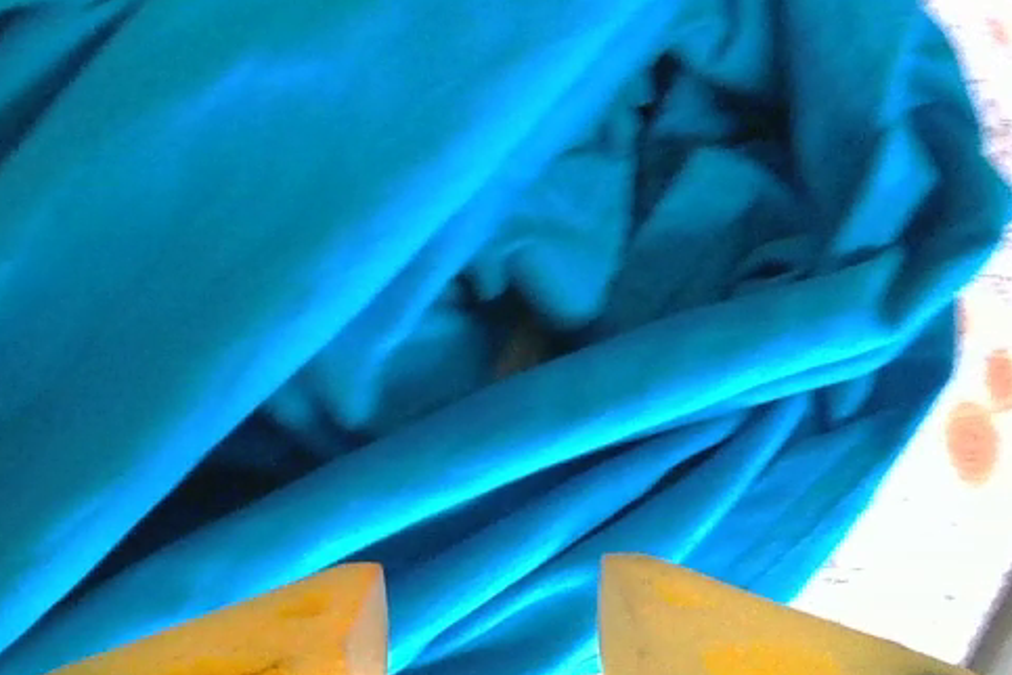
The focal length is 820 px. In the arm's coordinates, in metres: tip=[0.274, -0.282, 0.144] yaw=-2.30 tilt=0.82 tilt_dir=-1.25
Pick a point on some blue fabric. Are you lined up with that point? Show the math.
Blue fabric: pixel (208, 185)
Where the gripper would land if it went straight down: (315, 563)
Error right in the picture ≈ -0.024 m
Error up in the picture ≈ 0.074 m
Picture right, in the arm's axes = (cos(yaw), sin(yaw)) = (cos(-2.30), sin(-2.30)) = (-0.666, -0.746)
Picture up, in the arm's axes = (-sin(yaw), cos(yaw)) = (0.746, -0.666)
Move = error right × picture right + error up × picture up = -0.024 × (-0.666, -0.746) + 0.074 × (0.746, -0.666) = (0.071, -0.031) m
Target = tip + move = (0.274, -0.282) + (0.071, -0.031) = (0.345, -0.313) m
Length of the move = √(0.071² + (-0.031)²) = 0.077 m
Lined up (within 0.02 m)? 0.077 ≥ 0.02, so no
